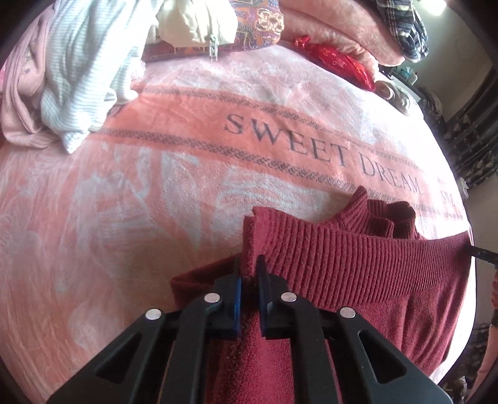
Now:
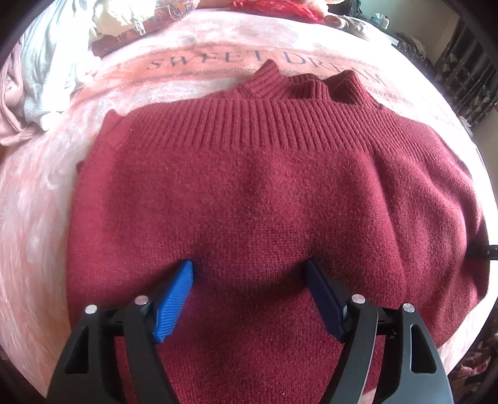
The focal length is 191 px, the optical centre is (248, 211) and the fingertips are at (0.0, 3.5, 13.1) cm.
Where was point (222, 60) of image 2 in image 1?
[311, 153]
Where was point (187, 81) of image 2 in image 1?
[284, 183]
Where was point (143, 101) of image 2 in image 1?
[237, 197]
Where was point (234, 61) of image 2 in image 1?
[322, 161]
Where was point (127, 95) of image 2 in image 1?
[210, 172]
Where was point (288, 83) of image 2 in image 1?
[368, 213]
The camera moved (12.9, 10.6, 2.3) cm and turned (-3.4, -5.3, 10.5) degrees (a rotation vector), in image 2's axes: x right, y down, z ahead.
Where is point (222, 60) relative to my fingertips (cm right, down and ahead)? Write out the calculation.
In image 1: (311, 153)
Lens distortion: too large to triangulate
Depth by eye ≈ 20.8 cm
Right of the camera ≈ -3.7 cm
Down from the camera ≈ -21.5 cm
Offset = (right, down, depth) - fingertips = (-3.7, -21.5, 20.8) - (0.0, 3.5, 13.1) = (-3.7, -25.0, 7.7) cm
Would closing now pinch that exact spot? no
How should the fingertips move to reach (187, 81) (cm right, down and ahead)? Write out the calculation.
In image 1: (284, 183)
Lens distortion: too large to triangulate
Depth by eye ≈ 18.6 cm
Right of the camera ≈ -7.5 cm
Down from the camera ≈ -15.9 cm
Offset = (right, down, depth) - fingertips = (-7.5, -15.9, 18.6) - (0.0, 3.5, 13.1) = (-7.5, -19.4, 5.5) cm
Would closing now pinch that exact spot? no
